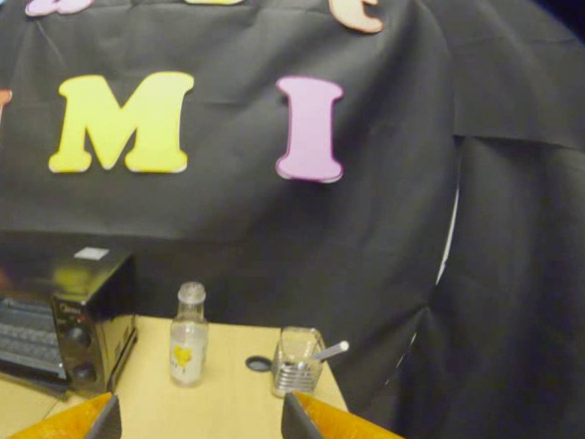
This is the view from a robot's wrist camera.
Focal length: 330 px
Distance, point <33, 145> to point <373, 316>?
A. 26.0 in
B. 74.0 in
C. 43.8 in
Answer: C
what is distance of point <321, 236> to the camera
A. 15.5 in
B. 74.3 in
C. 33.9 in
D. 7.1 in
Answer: C
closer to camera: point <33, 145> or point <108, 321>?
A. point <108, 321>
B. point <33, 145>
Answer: A
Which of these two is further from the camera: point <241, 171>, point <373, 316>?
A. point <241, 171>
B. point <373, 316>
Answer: B
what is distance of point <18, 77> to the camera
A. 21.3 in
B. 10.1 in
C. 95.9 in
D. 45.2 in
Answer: A
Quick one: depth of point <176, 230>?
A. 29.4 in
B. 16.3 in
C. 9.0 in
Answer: A
